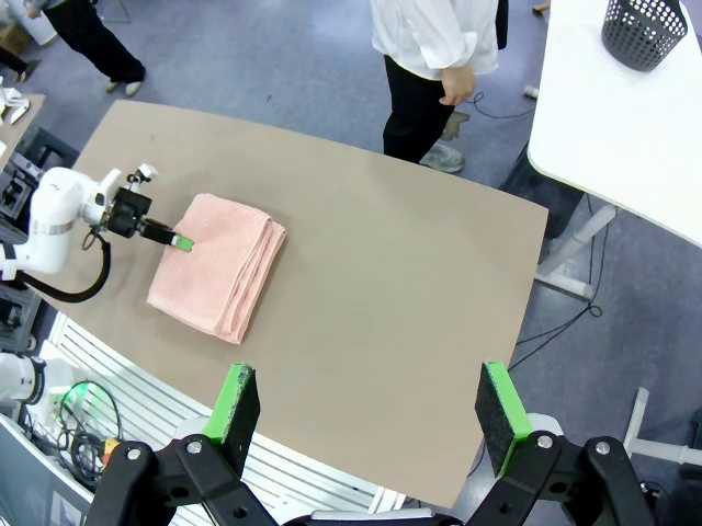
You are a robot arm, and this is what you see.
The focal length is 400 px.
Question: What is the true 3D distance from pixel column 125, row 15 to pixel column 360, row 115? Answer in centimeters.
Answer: 251 cm

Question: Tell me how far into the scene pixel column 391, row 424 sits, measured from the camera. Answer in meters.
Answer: 0.65 m

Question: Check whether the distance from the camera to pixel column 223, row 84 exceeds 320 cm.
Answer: no

